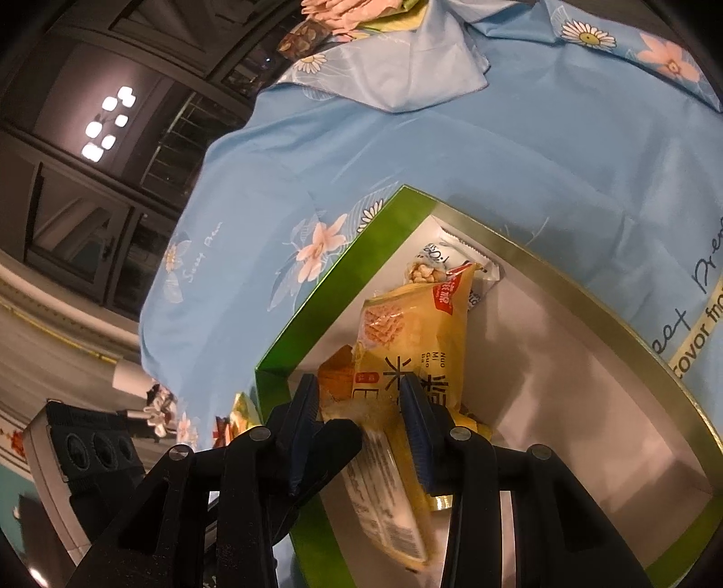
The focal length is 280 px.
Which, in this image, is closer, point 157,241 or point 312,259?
point 312,259

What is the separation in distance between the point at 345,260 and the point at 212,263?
48.4 cm

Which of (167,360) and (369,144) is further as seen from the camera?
(167,360)

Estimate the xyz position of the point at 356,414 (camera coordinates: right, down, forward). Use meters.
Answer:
(-0.001, 0.049, 0.124)

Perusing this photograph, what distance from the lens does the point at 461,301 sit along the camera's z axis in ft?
0.467

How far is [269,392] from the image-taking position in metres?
0.223

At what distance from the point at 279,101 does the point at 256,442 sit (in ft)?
1.847

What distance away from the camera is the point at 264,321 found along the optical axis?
42.2cm

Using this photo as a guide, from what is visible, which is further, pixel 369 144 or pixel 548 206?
pixel 369 144

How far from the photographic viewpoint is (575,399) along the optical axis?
115mm

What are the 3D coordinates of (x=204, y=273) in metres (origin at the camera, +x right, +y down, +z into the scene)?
(-0.359, -0.083, 0.570)

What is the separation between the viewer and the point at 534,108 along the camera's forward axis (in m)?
0.204

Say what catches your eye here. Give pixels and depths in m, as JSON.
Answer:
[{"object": "yellow rice-cracker packet", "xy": [416, 343], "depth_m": 0.132}]

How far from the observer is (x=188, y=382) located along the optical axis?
2.155 feet

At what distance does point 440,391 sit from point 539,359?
0.073 meters

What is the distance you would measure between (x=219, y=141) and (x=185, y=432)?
2.263ft

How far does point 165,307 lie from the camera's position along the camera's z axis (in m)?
0.616

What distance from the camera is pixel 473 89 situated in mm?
283
